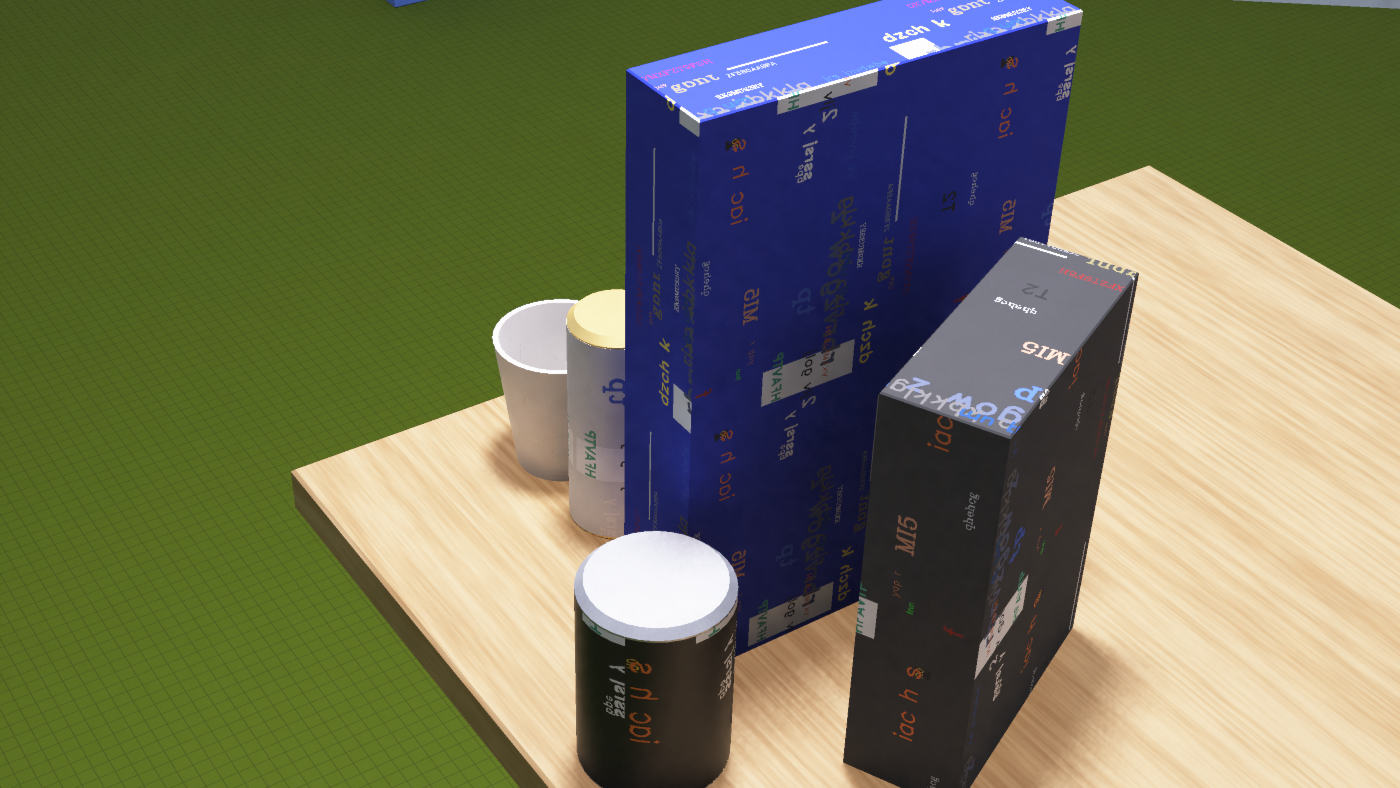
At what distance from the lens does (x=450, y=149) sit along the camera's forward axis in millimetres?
3381

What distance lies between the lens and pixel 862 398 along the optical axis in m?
0.93

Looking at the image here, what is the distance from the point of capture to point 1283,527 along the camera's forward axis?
1.08 meters

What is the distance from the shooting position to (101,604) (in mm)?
2397

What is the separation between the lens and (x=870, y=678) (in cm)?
88.4

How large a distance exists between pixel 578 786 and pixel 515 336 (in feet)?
0.95

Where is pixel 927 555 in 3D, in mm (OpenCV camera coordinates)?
(98, 70, 827)

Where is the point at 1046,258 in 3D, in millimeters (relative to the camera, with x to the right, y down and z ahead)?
(160, -62, 886)

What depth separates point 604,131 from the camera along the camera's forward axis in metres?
3.45

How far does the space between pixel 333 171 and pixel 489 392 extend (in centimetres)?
72.1

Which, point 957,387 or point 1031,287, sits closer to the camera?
point 957,387

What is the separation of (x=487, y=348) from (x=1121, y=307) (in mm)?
2073

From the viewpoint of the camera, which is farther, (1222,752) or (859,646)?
(1222,752)

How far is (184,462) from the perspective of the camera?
263.5 cm

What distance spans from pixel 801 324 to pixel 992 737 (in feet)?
0.72

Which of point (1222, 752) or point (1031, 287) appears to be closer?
point (1031, 287)

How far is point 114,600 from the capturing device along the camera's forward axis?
2404 mm
